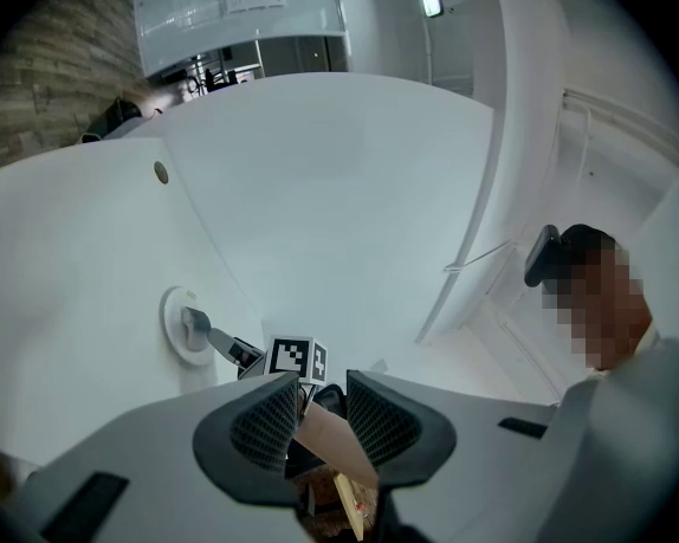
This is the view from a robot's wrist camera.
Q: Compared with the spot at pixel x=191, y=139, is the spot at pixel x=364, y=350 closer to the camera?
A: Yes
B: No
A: B
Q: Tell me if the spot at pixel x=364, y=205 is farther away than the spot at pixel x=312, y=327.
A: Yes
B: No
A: B
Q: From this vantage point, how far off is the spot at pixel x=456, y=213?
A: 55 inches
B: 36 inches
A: B
